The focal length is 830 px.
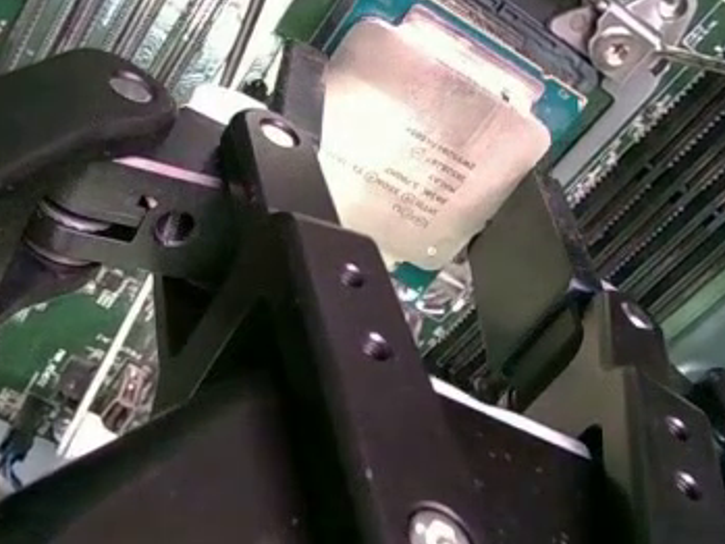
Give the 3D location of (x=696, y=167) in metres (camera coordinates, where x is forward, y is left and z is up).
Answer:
(0.173, -0.071, 0.022)

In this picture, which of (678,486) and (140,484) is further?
(678,486)

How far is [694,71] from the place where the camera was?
0.544 ft

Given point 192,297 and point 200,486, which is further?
point 192,297

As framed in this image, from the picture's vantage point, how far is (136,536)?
6.1cm

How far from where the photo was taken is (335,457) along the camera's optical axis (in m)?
0.070

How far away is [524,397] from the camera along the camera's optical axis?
0.131 m

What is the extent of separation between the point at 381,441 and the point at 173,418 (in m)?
0.019

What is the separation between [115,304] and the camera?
0.206m

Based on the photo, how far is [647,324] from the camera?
129mm

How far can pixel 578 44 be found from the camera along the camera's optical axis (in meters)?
0.160

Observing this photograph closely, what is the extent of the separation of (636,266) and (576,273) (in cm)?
6.7

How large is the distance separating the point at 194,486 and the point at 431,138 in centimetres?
9.8

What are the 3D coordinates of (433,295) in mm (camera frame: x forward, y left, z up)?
(198, -17, -5)

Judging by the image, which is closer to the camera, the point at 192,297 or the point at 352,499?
the point at 352,499

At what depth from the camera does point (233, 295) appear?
0.324 feet

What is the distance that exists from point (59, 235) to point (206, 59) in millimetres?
73

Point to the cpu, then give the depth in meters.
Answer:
(437,129), 0.151 meters
